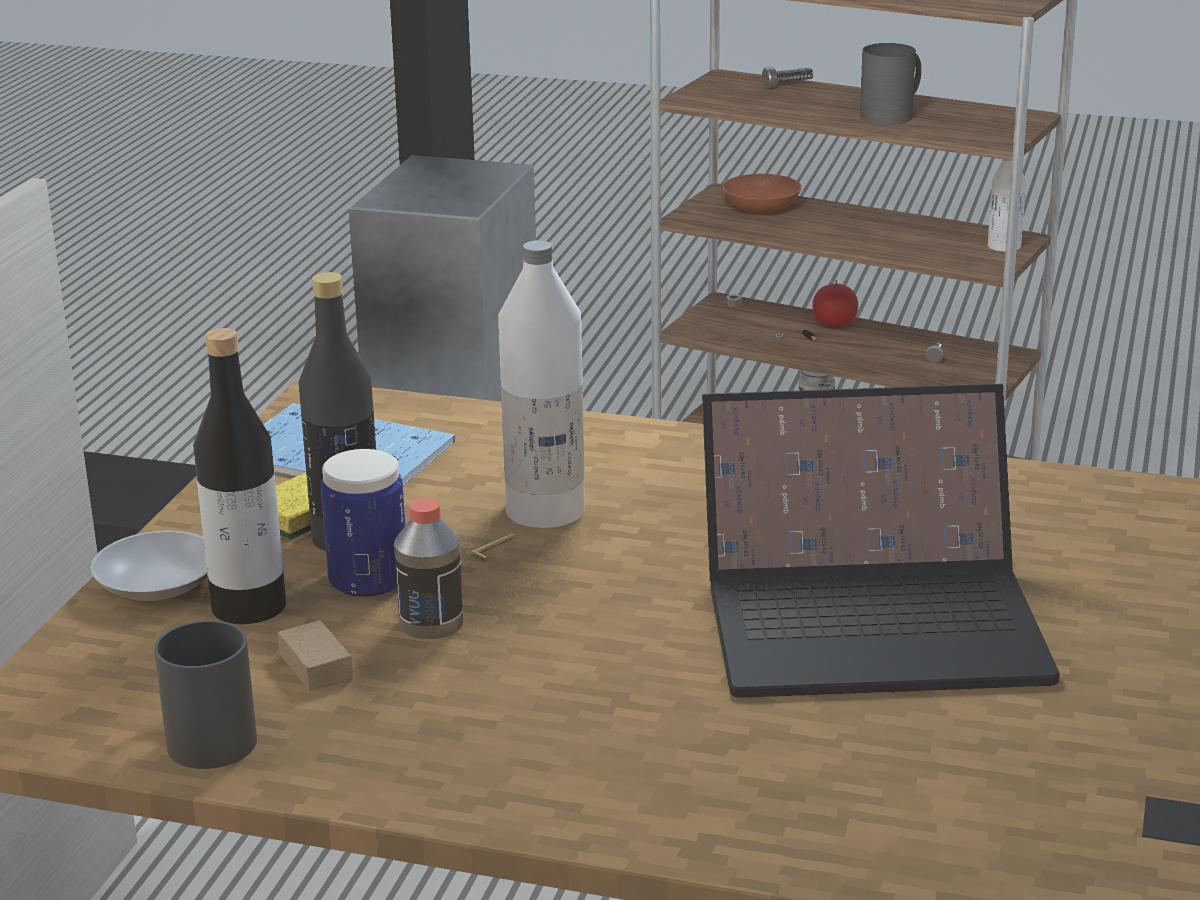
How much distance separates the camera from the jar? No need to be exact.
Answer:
2.1 m
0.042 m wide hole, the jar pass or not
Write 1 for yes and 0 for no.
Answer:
0
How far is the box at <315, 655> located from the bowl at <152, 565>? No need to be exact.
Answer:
0.3 m
